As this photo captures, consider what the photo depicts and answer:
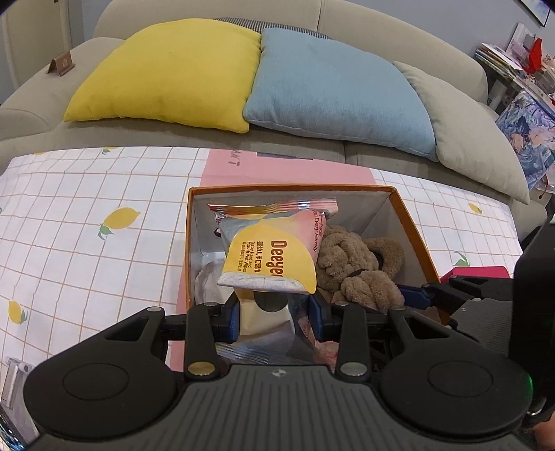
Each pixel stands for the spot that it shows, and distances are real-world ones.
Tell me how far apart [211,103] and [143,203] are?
0.679ft

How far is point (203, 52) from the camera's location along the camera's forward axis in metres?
0.431

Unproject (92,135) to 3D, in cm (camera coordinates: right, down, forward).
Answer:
(-39.1, -20.3, 41.5)

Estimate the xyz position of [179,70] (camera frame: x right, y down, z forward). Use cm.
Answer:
(-18.8, -30.7, 39.9)

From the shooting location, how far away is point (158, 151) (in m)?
0.399

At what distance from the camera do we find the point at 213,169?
15.47 inches

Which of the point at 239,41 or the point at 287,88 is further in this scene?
the point at 239,41

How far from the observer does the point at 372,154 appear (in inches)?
20.35

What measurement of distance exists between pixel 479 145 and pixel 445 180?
136mm

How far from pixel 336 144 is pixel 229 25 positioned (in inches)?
18.02

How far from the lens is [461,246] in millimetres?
394

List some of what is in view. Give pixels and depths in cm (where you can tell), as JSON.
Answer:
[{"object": "phone stand", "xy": [14, 378]}, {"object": "lemon-print cloth", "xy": [87, 226], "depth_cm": 30.0}, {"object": "orange box", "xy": [406, 220], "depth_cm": 24.5}]

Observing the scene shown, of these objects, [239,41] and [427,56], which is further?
[427,56]

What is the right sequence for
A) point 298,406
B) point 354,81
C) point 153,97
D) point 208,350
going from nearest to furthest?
1. point 298,406
2. point 208,350
3. point 153,97
4. point 354,81

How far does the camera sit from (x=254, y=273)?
4.84 inches

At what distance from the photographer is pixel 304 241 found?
0.466 feet

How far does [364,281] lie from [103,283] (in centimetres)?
29.6

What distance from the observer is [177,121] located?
1.392ft
